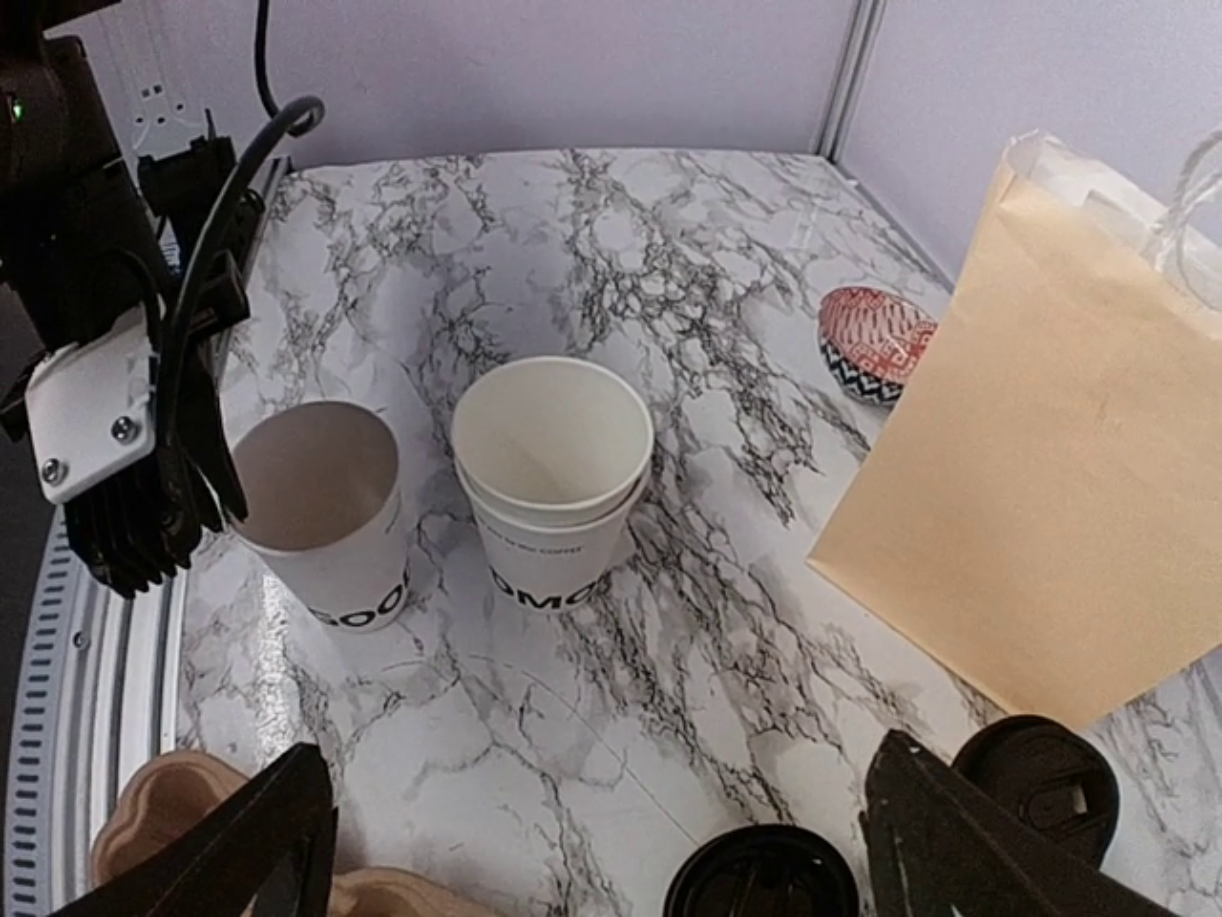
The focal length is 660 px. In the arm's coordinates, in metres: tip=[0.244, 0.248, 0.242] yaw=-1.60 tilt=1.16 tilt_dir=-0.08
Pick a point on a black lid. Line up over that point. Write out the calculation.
Black lid: pixel (778, 870)
Going straight down, the gripper lands at: (545, 878)
Offset right in the image ~ 0.106 m
Offset up in the image ~ -0.003 m
Image right, in the arm's axes = (cos(yaw), sin(yaw)) = (cos(-1.60), sin(-1.60)) = (-0.029, -1.000)
Image up, in the arm's axes = (-sin(yaw), cos(yaw)) = (1.000, -0.029)
Move = offset right * image right + offset up * image up = 0.106 * (-0.029, -1.000) + (-0.003) * (1.000, -0.029) = (-0.006, -0.106) m
New position = tip + move = (0.244, 0.248) + (-0.006, -0.106) = (0.238, 0.142) m
Distance to move = sqrt((-0.006)**2 + (-0.106)**2) = 0.106 m
Lined up before moving (within 0.02 m)? 0.106 >= 0.02, so no
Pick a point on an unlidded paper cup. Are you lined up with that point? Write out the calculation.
Unlidded paper cup: pixel (350, 562)
Going straight down, the gripper lands at: (545, 878)
Offset right in the image ~ -0.093 m
Offset up in the image ~ 0.121 m
Image right, in the arm's axes = (cos(yaw), sin(yaw)) = (cos(-1.60), sin(-1.60)) = (-0.029, -1.000)
Image up, in the arm's axes = (-sin(yaw), cos(yaw)) = (1.000, -0.029)
Move = offset right * image right + offset up * image up = -0.093 * (-0.029, -1.000) + 0.121 * (1.000, -0.029) = (0.124, 0.089) m
New position = tip + move = (0.244, 0.248) + (0.124, 0.089) = (0.368, 0.337) m
Distance to move = sqrt(0.124**2 + 0.089**2) = 0.153 m
Lined up (within 0.02 m)? 0.153 >= 0.02, so no
